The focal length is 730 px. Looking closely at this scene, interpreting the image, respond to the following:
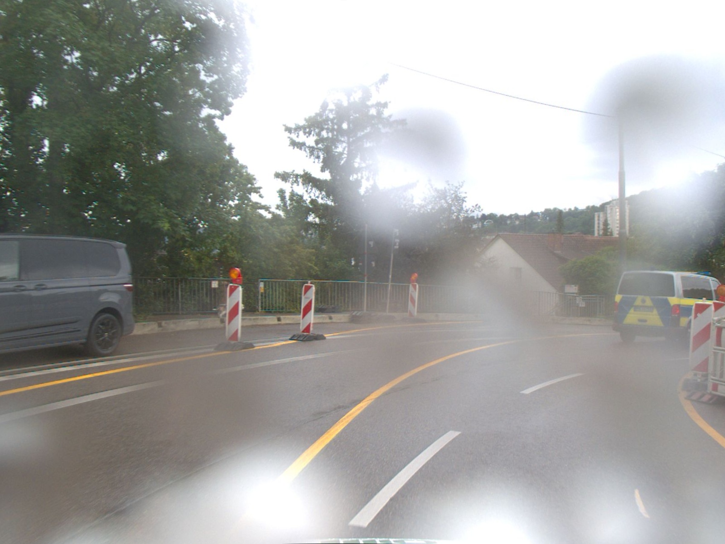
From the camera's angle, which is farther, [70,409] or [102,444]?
[70,409]

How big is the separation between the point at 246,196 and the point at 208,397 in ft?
54.3

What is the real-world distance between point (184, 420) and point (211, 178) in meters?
12.4

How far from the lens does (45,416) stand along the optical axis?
7430 millimetres

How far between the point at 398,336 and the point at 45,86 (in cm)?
947

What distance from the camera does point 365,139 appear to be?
3543cm

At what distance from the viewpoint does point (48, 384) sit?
30.9ft

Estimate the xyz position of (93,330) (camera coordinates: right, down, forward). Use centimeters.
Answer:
(-438, 91, 1178)

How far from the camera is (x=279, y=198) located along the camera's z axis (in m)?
31.0

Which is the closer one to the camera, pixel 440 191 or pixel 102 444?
pixel 102 444

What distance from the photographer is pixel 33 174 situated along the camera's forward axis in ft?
50.4

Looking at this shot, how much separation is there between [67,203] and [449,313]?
656 inches

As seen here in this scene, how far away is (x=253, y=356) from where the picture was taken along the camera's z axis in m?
12.9

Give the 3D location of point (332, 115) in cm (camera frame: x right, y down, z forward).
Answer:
(-146, -736, 3604)

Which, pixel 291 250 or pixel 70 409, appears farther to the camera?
pixel 291 250

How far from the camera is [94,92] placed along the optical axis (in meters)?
17.2

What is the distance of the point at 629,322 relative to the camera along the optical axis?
1958cm

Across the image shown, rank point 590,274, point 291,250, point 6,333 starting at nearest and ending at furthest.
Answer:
point 6,333 → point 291,250 → point 590,274

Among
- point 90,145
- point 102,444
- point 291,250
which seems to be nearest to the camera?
point 102,444

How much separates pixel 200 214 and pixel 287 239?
7.79 meters

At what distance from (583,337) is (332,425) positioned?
15340mm

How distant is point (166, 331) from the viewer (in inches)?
635

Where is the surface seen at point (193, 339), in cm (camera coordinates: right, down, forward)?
(-355, 135, 1523)
